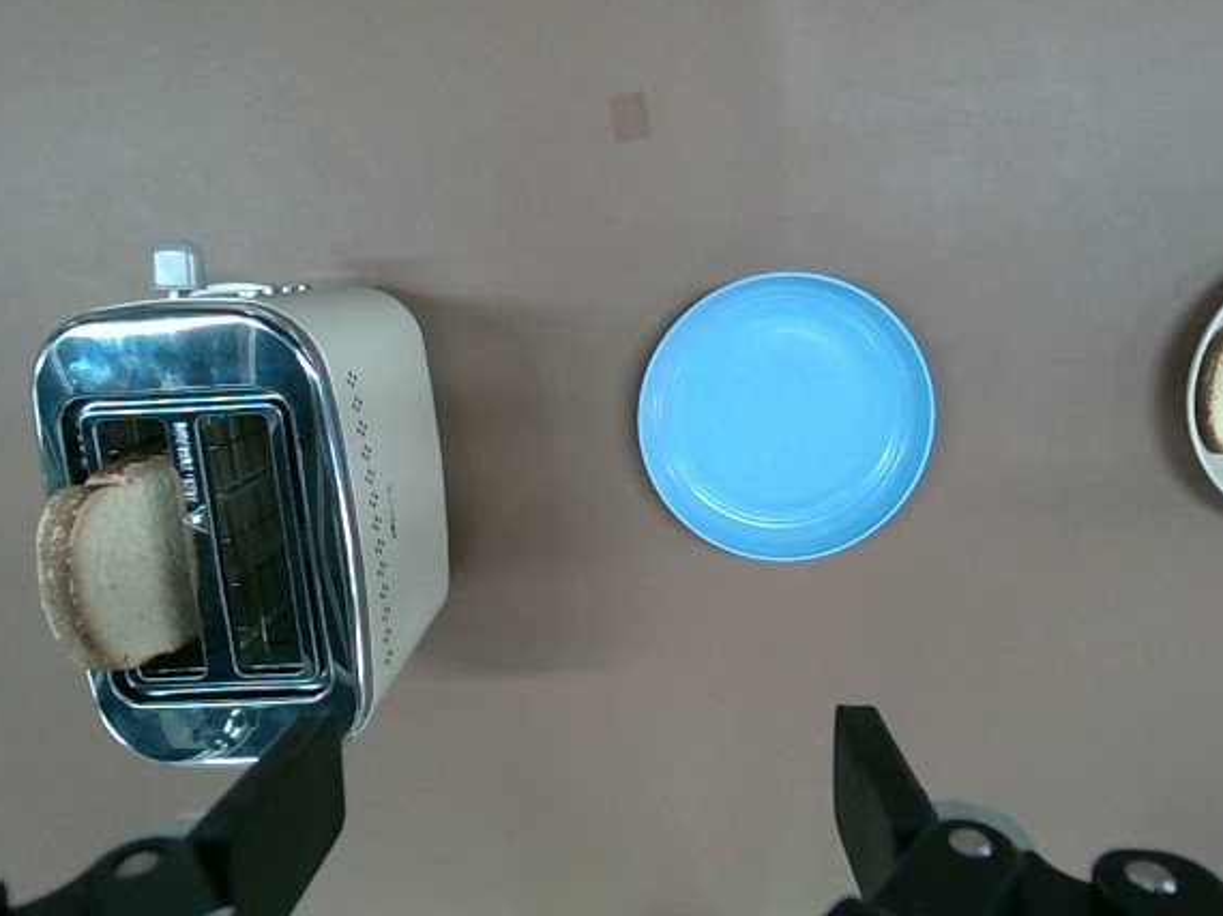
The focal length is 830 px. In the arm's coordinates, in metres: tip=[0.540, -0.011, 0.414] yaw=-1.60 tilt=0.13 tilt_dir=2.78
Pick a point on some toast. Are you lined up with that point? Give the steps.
Toast: at (121, 560)
Where the gripper would land: (655, 377)
Gap right in the picture ~ -0.253 m
Gap up in the picture ~ -0.053 m
Picture right, in the arm's axes = (cos(yaw), sin(yaw)) = (cos(-1.60), sin(-1.60)) = (-0.029, -1.000)
Picture up, in the arm's axes = (-sin(yaw), cos(yaw)) = (1.000, -0.029)
Move = gap right * picture right + gap up * picture up = -0.253 * (-0.029, -1.000) + (-0.053) * (1.000, -0.029) = (-0.046, 0.255) m
Target = tip + move = (0.540, -0.011) + (-0.046, 0.255) = (0.494, 0.244) m
Length of the move = sqrt((-0.046)**2 + 0.255**2) = 0.259 m
Lined up (within 0.02 m)? 0.259 >= 0.02, so no
